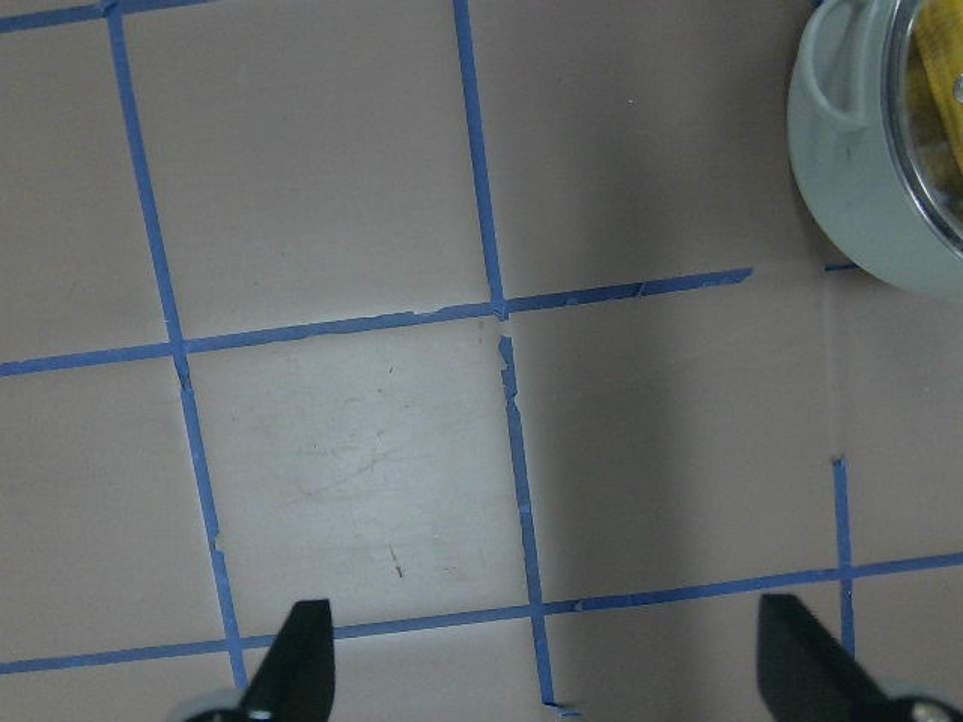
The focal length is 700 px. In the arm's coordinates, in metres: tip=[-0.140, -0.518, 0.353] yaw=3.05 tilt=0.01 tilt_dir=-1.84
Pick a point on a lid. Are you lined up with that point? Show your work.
Lid: pixel (924, 56)
Where the gripper would land: (505, 390)
Error right in the picture ≈ 0.248 m
Error up in the picture ≈ 0.205 m
Picture right, in the arm's axes = (cos(yaw), sin(yaw)) = (cos(3.05), sin(3.05)) = (-0.996, 0.091)
Picture up, in the arm's axes = (-sin(yaw), cos(yaw)) = (-0.091, -0.996)
Move = error right · picture right + error up · picture up = 0.248 · (-0.996, 0.091) + 0.205 · (-0.091, -0.996) = (-0.266, -0.182) m
Target = tip + move = (-0.140, -0.518) + (-0.266, -0.182) = (-0.406, -0.700) m
Distance to move = √((-0.266)² + (-0.182)²) = 0.322 m
Lined up (within 0.02 m)? 0.322 ≥ 0.02, so no
